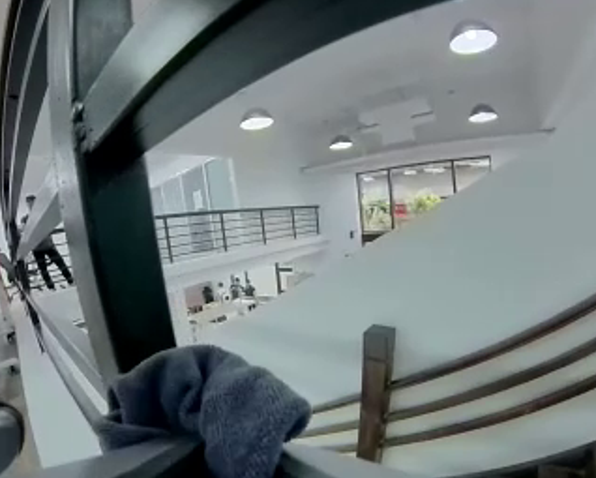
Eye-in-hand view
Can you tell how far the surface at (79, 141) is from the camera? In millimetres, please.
Around 113 millimetres
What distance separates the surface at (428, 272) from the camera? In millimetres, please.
Around 1433 millimetres
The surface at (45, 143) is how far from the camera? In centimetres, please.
Around 307.5 centimetres
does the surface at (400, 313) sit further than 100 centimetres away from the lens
Yep
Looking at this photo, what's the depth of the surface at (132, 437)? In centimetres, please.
Around 7.9 centimetres
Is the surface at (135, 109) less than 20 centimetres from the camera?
Yep
